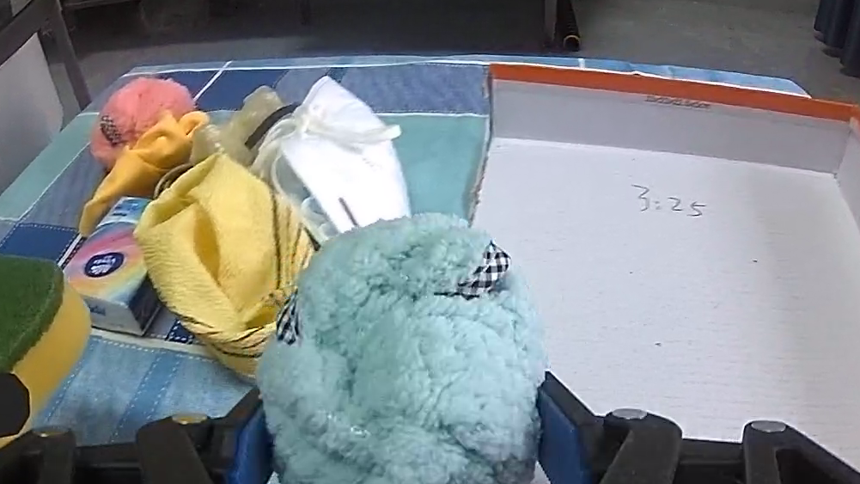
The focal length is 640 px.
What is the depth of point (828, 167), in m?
0.314
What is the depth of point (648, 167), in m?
0.333
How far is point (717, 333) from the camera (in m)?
0.251
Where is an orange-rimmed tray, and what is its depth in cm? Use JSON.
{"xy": [715, 306], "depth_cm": 26.1}
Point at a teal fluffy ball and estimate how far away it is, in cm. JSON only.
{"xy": [409, 372], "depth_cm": 10.5}
